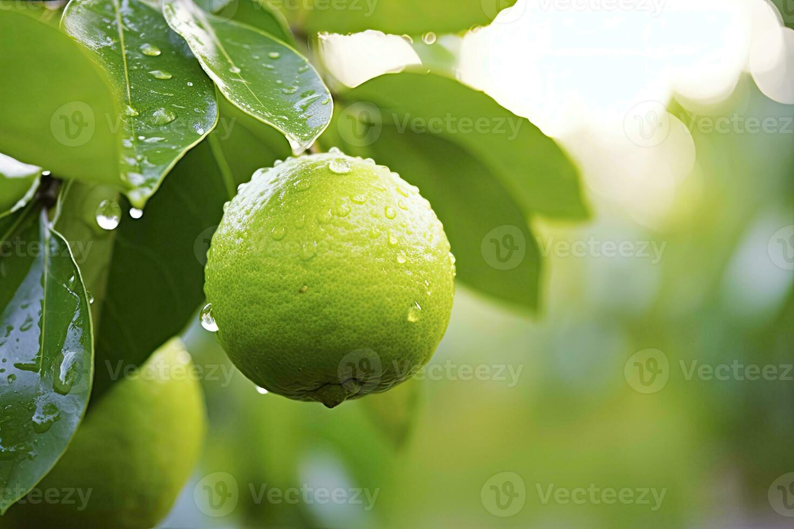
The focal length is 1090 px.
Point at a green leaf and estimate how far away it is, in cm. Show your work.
Pixel: (159, 246)
Opposite edges: (94, 399), (235, 121)
Apparent size = √((235 - 94)² + (399 - 121)²) = 312 px
True size ≈ 7.5 cm
Distance from the camera = focal length · true size / apparent size = 1090 · 7.5 / 312 = 26.2 cm
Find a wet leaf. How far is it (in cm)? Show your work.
Pixel: (471, 135)
Opposite edges: (362, 85), (581, 192)
Apparent size = √((581 - 362)² + (192 - 85)²) = 244 px
True size ≈ 6.6 cm
Distance from the camera = focal length · true size / apparent size = 1090 · 6.6 / 244 = 29.5 cm
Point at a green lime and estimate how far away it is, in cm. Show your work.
Pixel: (328, 277)
Opposite edges: (285, 161), (371, 392)
Apparent size = √((371 - 285)² + (392 - 161)²) = 246 px
True size ≈ 5.0 cm
Distance from the camera = focal length · true size / apparent size = 1090 · 5.0 / 246 = 22.2 cm
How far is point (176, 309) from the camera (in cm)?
26.0
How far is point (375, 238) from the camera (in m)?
0.219
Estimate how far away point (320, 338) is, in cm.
21.7
